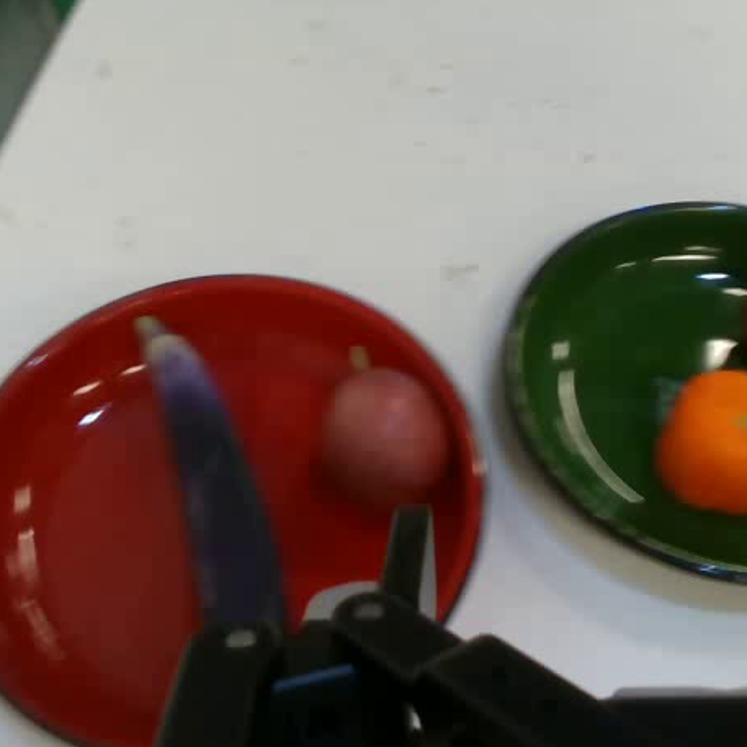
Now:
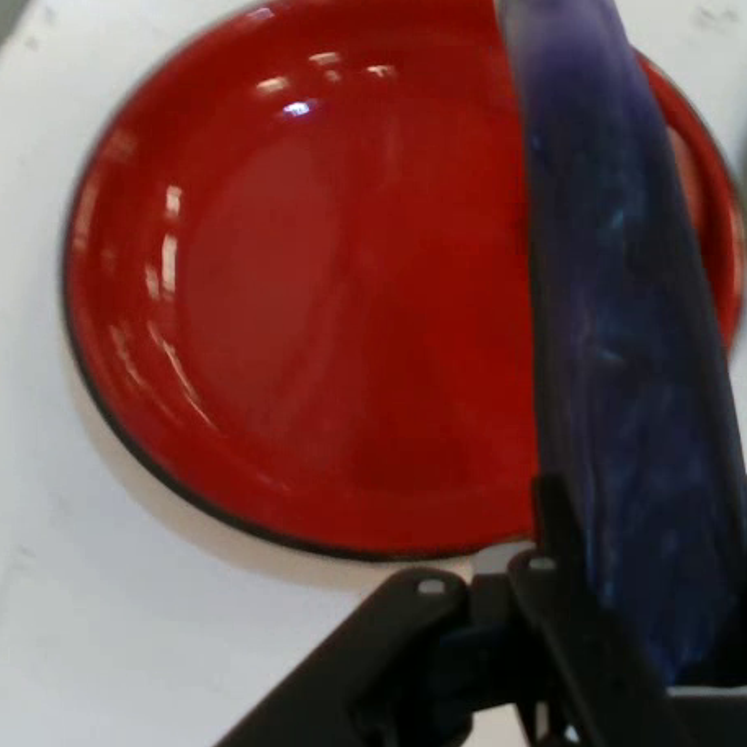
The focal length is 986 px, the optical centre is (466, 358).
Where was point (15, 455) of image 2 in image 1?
out of view
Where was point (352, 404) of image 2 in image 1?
[183, 631]
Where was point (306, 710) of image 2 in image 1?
on the gripper
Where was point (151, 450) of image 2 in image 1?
[12, 697]
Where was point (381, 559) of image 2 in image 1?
out of view
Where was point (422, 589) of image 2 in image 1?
on the gripper
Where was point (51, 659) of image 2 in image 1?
out of view
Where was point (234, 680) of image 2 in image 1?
out of view
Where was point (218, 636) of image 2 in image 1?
out of view
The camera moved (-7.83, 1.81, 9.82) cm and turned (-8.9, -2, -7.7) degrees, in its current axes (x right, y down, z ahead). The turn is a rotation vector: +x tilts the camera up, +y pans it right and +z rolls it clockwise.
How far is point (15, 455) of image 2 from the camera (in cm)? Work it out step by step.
Same point in image 1: out of view, so can't triangulate
Depth ≈ 35.1 cm
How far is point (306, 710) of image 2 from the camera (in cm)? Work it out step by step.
Same point in image 1: it moves with the camera, so can't triangulate
Depth ≈ 10.7 cm
